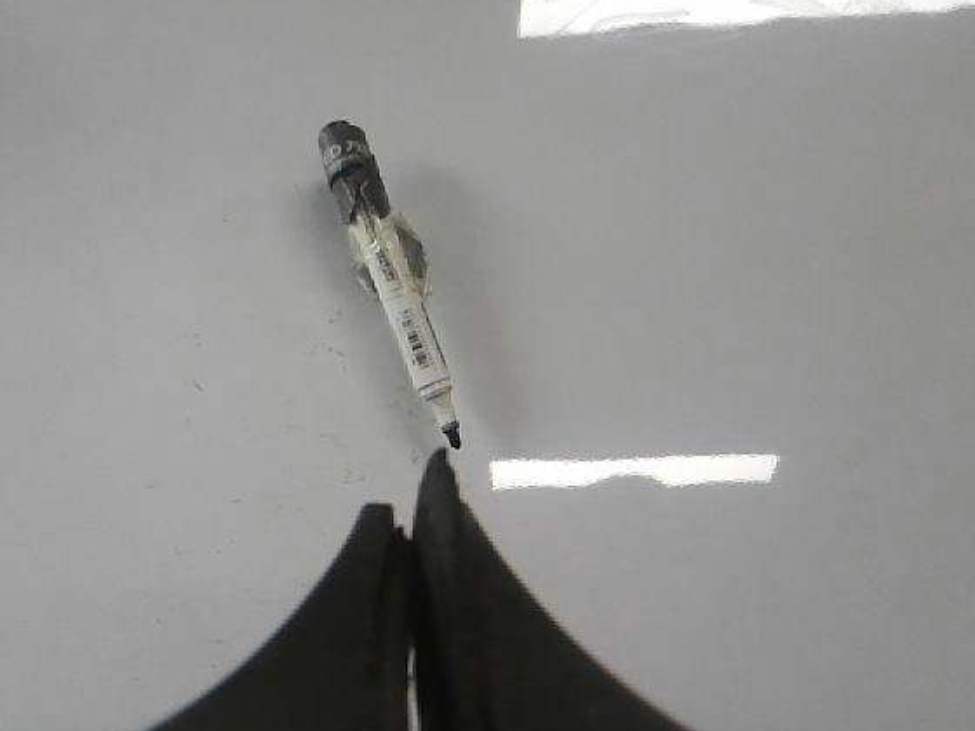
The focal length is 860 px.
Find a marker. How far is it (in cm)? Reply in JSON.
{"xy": [392, 268], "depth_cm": 33.0}
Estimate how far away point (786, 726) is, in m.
0.313
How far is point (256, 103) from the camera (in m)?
0.371
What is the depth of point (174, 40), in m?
0.378
